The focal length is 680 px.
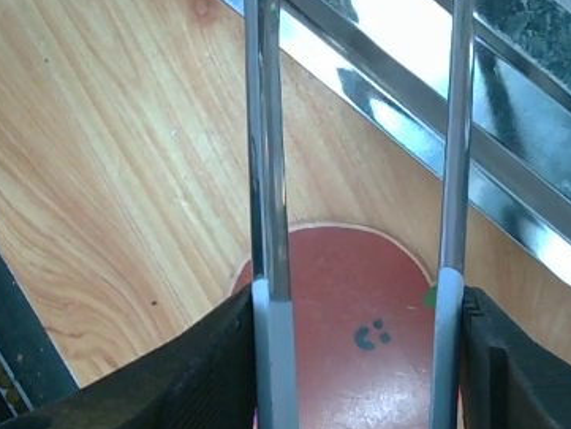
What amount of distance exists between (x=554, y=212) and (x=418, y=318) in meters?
0.057

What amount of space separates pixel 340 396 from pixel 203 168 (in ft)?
0.300

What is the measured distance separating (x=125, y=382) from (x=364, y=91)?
13.9cm

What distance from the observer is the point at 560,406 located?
0.078m

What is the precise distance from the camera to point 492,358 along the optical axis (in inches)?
3.88

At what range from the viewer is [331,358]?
234 millimetres

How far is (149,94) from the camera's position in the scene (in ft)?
0.796

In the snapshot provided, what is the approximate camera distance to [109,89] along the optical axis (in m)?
0.247

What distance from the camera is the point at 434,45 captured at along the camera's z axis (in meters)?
0.210

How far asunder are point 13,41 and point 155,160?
0.218ft

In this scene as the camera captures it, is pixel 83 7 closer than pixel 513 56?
No

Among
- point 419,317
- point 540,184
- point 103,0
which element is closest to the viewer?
point 540,184

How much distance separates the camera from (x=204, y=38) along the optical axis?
0.767ft

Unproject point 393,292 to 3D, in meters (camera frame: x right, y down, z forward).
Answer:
(0.036, 0.026, 0.225)

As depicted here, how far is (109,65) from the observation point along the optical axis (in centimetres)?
24.6

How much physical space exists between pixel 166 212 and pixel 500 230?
115 mm

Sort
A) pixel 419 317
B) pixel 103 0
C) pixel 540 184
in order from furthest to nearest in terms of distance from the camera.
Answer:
pixel 103 0
pixel 419 317
pixel 540 184

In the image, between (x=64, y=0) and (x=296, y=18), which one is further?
(x=64, y=0)

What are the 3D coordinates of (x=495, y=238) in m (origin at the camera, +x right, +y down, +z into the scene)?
(0.068, 0.008, 0.212)

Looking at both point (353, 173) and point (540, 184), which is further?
point (353, 173)

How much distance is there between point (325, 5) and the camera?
218mm

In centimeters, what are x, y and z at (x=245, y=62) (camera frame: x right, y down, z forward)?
(-1.2, -5.0, 22.7)

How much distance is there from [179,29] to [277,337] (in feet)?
0.454
